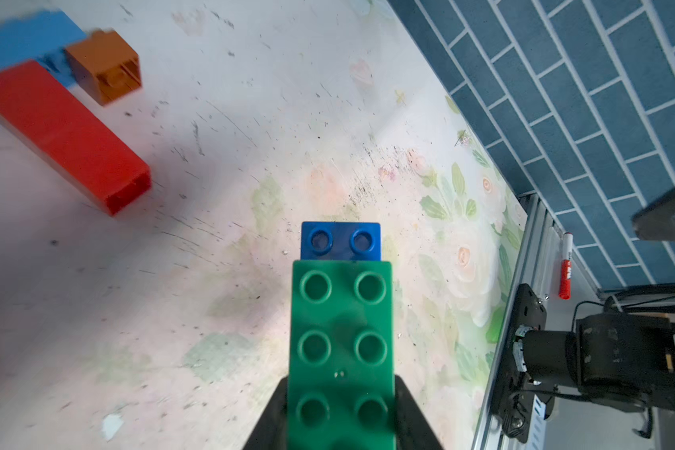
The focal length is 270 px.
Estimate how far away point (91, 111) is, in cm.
18.2
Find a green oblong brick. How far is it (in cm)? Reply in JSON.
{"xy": [344, 344], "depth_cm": 7.8}
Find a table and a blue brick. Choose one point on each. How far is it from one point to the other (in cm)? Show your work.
Table: pixel (256, 96), depth ≈ 25.2 cm
Blue brick: pixel (341, 242), depth ≈ 9.3 cm
Gap in the image plane ≈ 14.4 cm
Depth gap = 25.2 − 9.3 = 15.9 cm
Distance = √(gap in the image plane² + depth gap²) = √(14.4² + 15.9²) = 21.5 cm
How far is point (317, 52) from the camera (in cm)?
30.8
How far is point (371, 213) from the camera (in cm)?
29.5
